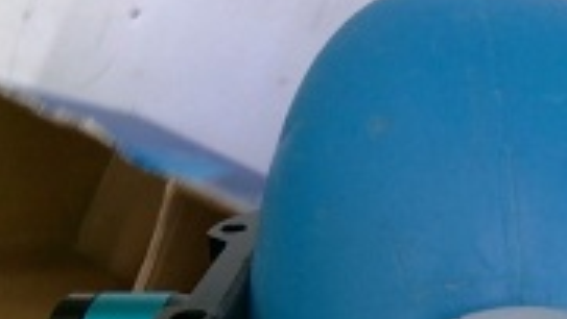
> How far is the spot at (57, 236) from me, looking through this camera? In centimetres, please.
42.9cm
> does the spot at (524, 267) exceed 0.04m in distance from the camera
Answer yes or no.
Yes
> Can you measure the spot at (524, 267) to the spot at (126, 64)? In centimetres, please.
41.2cm
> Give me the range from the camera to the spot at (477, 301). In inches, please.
2.8in
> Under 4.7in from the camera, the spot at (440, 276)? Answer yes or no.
Yes
